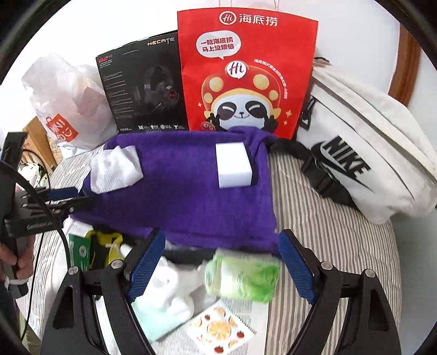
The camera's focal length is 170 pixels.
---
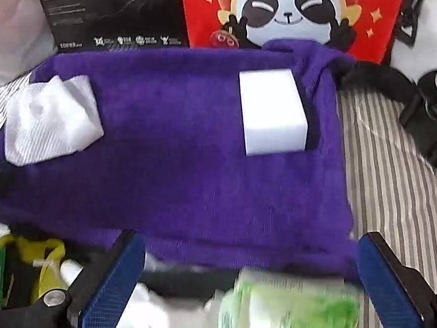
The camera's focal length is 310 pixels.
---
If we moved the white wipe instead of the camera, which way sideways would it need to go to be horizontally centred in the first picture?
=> Right
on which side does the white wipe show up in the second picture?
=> Left
